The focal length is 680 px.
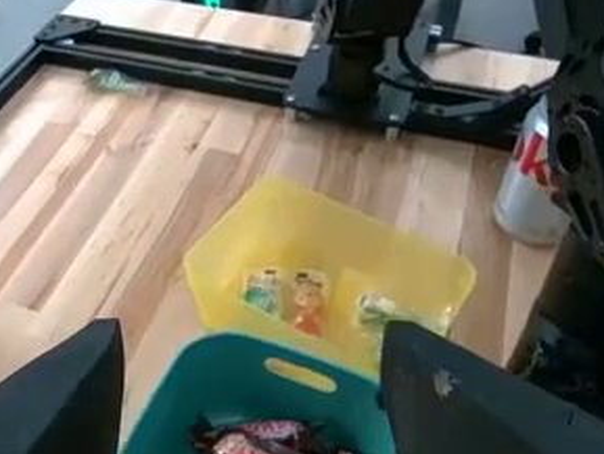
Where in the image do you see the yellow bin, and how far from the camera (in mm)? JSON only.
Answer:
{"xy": [427, 266], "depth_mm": 533}

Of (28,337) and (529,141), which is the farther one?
(529,141)

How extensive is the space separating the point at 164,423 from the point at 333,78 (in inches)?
16.96

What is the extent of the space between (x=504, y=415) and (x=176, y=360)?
35.8 centimetres

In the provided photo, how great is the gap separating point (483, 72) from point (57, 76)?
19.38 inches

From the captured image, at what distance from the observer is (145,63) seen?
30.35 inches

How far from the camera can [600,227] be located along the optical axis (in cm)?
31.9

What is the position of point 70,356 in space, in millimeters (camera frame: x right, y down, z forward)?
(-30, 17, 85)

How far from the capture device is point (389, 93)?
2.411 ft

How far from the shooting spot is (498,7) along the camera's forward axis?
263.5cm

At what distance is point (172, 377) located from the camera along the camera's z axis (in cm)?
41.3

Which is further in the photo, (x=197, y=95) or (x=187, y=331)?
(x=197, y=95)

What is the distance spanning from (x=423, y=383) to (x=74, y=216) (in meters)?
0.567

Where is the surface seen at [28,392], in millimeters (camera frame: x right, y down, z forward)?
(-31, 19, 73)

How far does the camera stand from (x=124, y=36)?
2.648ft

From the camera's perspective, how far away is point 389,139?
72.1 centimetres

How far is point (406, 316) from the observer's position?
21.30 inches

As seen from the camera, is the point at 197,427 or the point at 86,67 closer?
the point at 197,427
